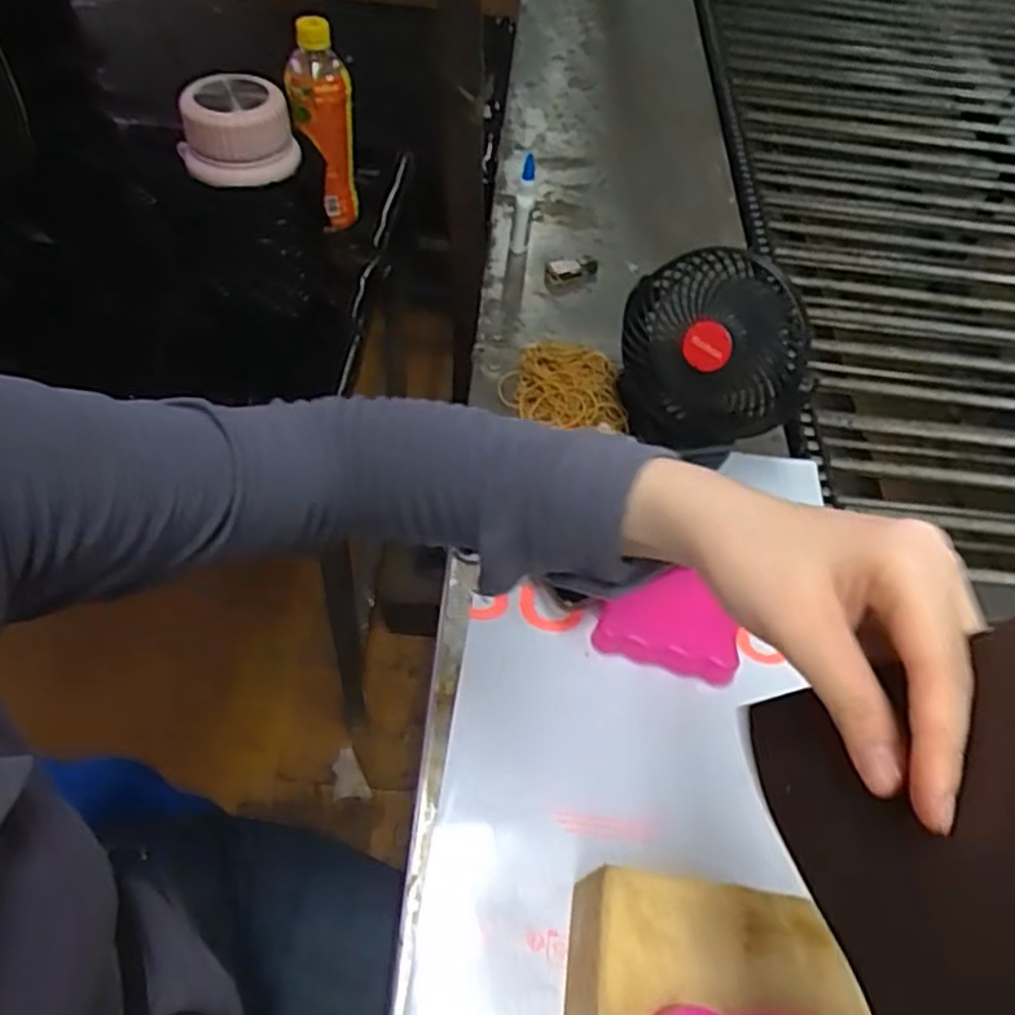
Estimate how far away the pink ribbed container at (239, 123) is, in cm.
65.9
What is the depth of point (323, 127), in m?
0.787
